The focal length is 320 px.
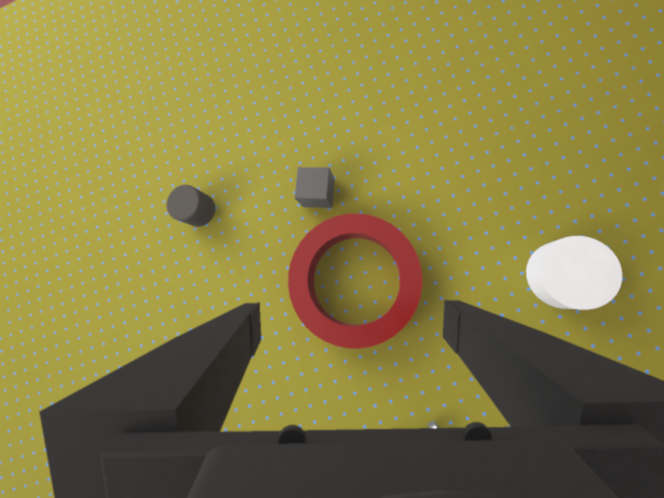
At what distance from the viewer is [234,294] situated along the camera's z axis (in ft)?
1.002

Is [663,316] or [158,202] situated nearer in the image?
[663,316]

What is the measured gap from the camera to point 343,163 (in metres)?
0.306

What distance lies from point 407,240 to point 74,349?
1.127 feet

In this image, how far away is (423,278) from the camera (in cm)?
27.8

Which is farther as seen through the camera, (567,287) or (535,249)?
(535,249)

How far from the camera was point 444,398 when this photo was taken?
261 millimetres

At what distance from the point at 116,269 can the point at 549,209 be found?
0.408 m

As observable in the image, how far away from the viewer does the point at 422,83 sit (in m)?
0.305

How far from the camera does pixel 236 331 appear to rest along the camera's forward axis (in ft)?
0.352

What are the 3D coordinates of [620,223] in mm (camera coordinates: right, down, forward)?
(228, -20, 258)

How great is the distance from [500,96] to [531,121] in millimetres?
35

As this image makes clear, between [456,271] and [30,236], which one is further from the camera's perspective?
[30,236]

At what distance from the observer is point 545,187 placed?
0.272m

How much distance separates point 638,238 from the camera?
25.4cm

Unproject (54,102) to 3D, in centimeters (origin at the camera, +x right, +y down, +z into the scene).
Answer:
(-32.5, -17.1, 38.1)

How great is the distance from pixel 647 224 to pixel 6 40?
0.720m
